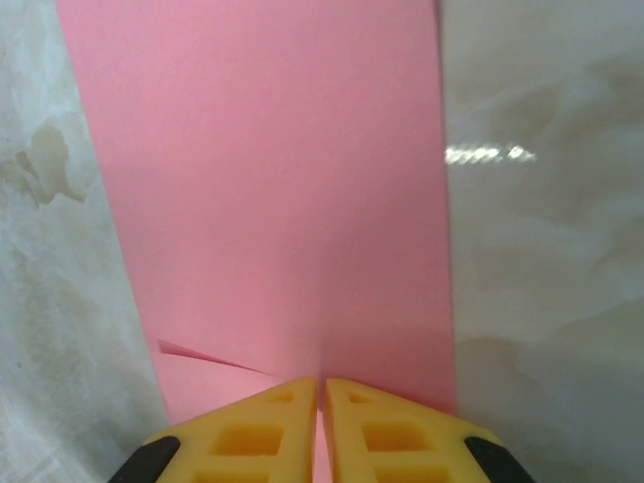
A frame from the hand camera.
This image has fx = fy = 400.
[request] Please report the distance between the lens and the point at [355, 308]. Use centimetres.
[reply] 8.3
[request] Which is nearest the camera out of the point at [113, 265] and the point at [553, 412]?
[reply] point at [553, 412]
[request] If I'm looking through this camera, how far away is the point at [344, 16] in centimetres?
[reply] 6.9
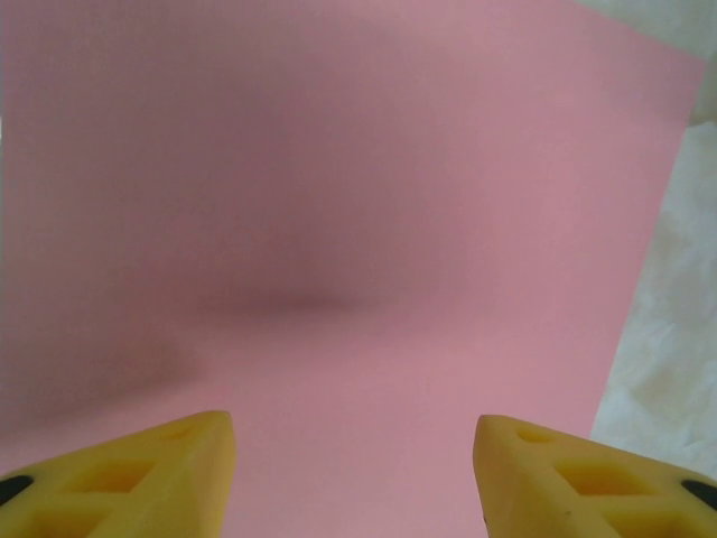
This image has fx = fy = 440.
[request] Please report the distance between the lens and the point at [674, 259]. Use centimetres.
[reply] 16.8
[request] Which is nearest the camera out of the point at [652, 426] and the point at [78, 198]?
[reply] point at [78, 198]
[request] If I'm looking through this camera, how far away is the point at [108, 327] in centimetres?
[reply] 9.8
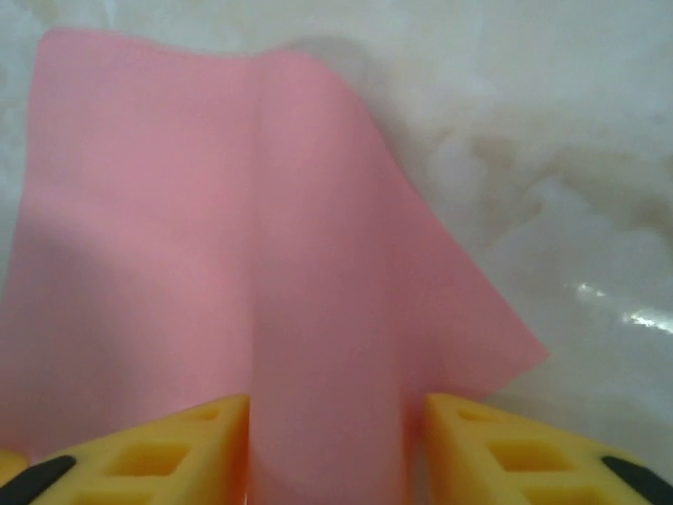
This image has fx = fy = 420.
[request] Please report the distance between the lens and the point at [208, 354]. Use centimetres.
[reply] 11.2
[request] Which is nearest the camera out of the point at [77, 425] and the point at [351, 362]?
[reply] point at [351, 362]
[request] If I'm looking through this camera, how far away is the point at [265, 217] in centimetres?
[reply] 9.6
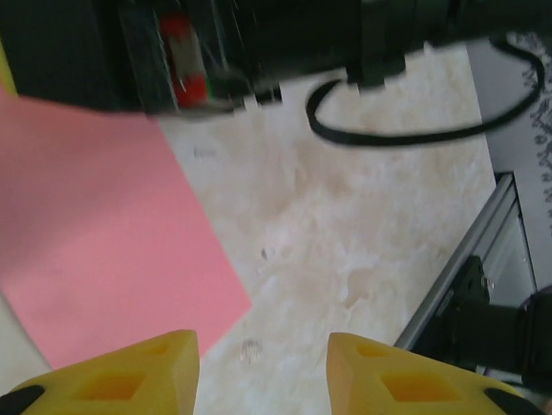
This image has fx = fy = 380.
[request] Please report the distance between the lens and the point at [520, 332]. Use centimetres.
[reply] 31.3
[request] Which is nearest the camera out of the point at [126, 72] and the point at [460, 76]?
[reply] point at [126, 72]
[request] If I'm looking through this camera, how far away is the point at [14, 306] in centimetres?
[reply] 13.7
